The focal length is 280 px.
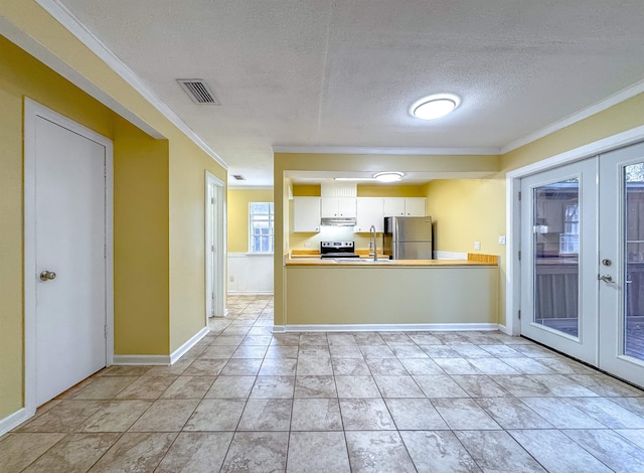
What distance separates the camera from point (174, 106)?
2.56 metres

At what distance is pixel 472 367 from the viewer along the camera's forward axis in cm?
266

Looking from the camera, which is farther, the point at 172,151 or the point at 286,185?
the point at 286,185

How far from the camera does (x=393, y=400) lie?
211 cm

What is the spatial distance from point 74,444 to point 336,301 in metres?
2.70

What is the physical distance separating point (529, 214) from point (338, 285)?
251cm

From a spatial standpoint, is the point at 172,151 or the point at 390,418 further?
the point at 172,151

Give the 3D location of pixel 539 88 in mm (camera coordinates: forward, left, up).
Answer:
(2217, -1735, 1182)

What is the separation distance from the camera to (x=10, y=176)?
1775 mm

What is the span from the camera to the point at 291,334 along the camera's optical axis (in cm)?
363

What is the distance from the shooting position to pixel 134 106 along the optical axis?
216 cm

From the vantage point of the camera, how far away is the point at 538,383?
2.36 metres

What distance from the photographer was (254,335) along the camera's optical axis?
3.60 m

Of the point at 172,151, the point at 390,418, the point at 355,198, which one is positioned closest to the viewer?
the point at 390,418

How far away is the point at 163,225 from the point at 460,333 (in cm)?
379

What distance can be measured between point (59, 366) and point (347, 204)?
4713 mm

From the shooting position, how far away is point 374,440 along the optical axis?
5.53 ft

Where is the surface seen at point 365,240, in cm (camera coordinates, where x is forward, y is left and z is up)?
(606, -95, -8)

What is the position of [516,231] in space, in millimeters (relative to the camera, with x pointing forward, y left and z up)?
(3541, -2477, 58)

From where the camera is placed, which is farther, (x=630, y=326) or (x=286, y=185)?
(x=286, y=185)

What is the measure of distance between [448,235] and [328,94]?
380 cm

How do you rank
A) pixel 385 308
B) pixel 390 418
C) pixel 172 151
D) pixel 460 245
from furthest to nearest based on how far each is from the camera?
pixel 460 245 → pixel 385 308 → pixel 172 151 → pixel 390 418

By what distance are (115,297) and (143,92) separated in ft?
6.25
